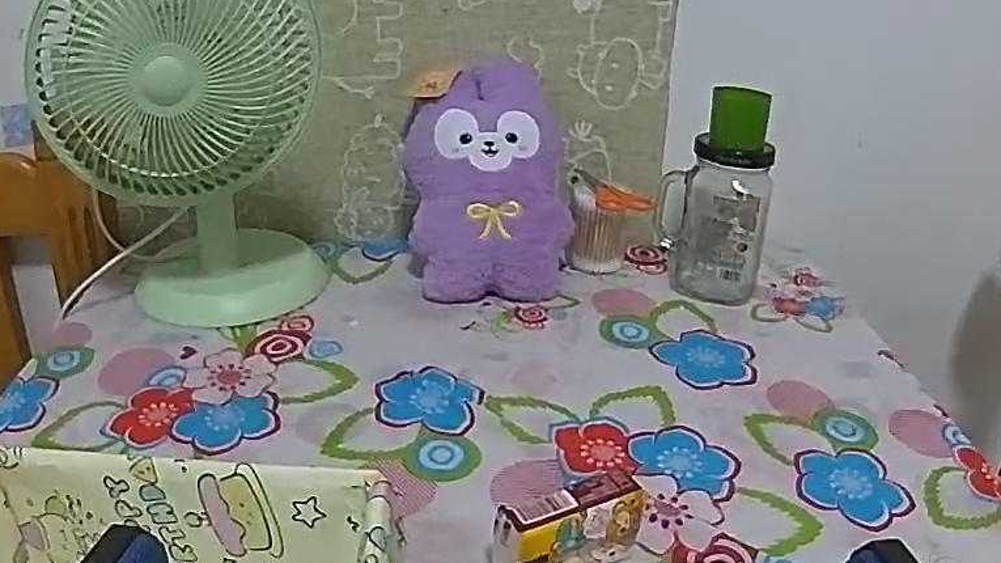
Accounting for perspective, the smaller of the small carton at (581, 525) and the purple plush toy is the small carton.
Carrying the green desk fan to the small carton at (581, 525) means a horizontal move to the right in the frame.
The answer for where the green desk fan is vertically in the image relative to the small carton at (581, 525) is up.
